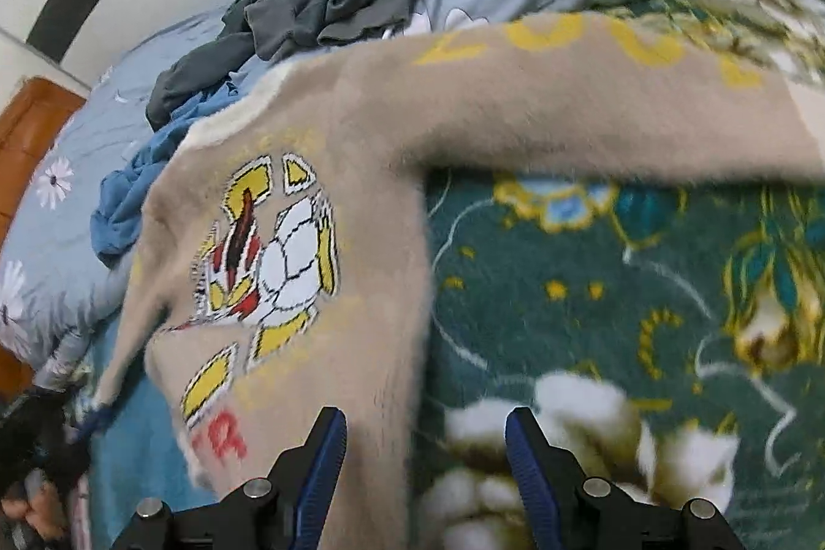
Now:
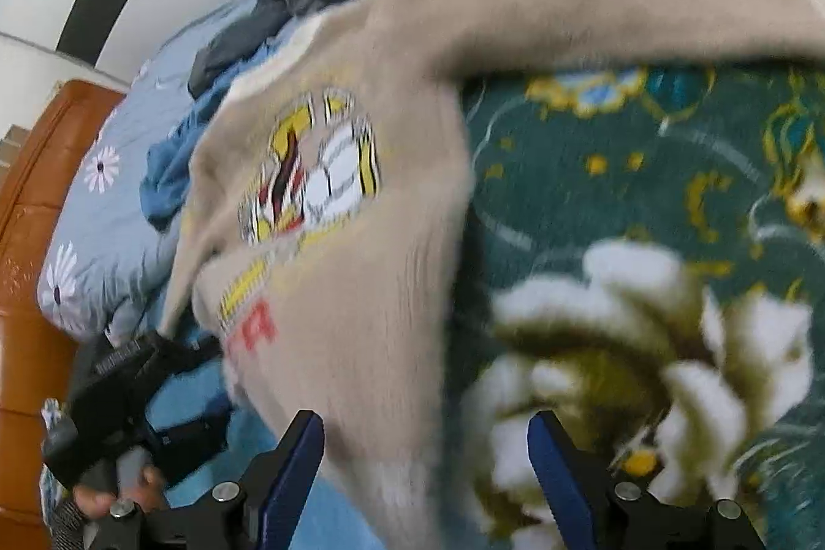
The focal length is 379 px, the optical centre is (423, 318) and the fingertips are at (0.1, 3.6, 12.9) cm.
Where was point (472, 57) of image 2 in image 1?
[442, 151]
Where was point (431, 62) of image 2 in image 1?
[399, 151]
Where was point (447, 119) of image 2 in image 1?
[410, 220]
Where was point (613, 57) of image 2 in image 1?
[588, 172]
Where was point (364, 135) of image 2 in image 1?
[324, 219]
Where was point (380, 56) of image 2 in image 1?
[346, 133]
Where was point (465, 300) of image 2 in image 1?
[421, 412]
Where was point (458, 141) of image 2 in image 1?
[420, 245]
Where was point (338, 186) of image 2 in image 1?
[295, 270]
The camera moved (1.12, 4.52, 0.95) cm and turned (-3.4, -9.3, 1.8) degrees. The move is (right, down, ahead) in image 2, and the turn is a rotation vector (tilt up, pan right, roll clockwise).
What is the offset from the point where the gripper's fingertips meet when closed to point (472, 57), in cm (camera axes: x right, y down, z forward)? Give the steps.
Match in image 1: (442, 151)
Lens distortion: too large to triangulate
Depth by eye ~ 18.1 cm
Right of the camera ~ 2.9 cm
Down from the camera ~ -15.2 cm
From the fingertips = (right, down, depth) - fingertips = (2.9, -15.2, 18.1) - (0.1, 3.6, 12.9) = (2.8, -18.8, 5.2) cm
Is that point where the fingertips would close? no
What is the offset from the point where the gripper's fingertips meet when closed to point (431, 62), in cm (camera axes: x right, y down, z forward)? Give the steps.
Match in image 1: (399, 151)
Lens distortion: too large to triangulate
Depth by eye ~ 18.6 cm
Right of the camera ~ 0.5 cm
Down from the camera ~ -15.1 cm
From the fingertips = (right, down, depth) - fingertips = (0.5, -15.1, 18.6) - (0.1, 3.6, 12.9) = (0.4, -18.7, 5.7) cm
Is that point where the fingertips would close? no
